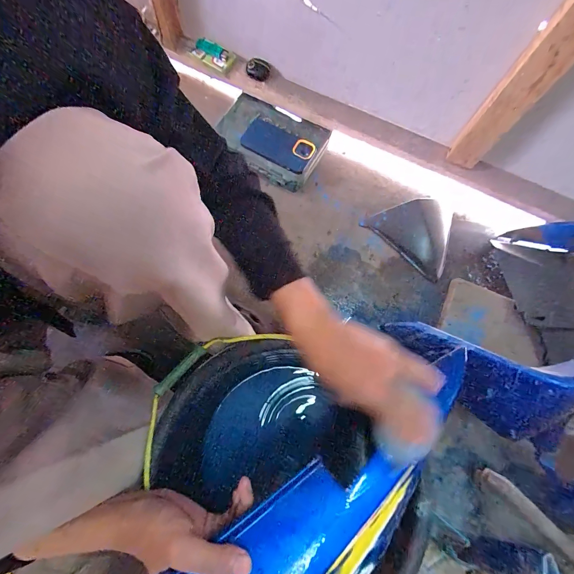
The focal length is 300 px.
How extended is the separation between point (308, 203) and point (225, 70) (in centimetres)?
36.1

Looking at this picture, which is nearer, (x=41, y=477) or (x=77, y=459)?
(x=41, y=477)

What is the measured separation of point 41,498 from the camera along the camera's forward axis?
22.9cm

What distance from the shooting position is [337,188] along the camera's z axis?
73.5 cm

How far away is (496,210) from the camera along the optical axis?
2.345ft

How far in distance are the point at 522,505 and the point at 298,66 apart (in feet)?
3.152

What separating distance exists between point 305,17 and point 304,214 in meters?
0.379

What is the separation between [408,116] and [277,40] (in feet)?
1.134

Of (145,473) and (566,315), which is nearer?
(145,473)

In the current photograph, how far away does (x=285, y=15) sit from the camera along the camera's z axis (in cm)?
61.2

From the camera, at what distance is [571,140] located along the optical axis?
0.594 metres

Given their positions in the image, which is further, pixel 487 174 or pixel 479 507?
pixel 487 174

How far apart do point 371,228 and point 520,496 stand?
21.79 inches

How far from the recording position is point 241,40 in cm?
73.8

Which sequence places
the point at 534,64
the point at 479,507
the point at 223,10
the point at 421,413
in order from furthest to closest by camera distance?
the point at 223,10 → the point at 479,507 → the point at 534,64 → the point at 421,413

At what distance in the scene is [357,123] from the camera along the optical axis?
26.53 inches

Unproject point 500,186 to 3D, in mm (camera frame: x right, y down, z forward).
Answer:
(467, -219, 652)

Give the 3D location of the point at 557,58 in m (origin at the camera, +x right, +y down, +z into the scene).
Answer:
(0.384, -0.325, 0.424)

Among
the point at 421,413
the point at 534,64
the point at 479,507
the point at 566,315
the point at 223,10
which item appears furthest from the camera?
the point at 223,10

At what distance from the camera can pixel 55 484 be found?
9.56 inches

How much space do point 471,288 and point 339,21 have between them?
59.4 centimetres

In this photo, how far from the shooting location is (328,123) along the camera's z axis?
2.249 feet

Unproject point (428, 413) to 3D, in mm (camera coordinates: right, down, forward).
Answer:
(154, 139, 326)
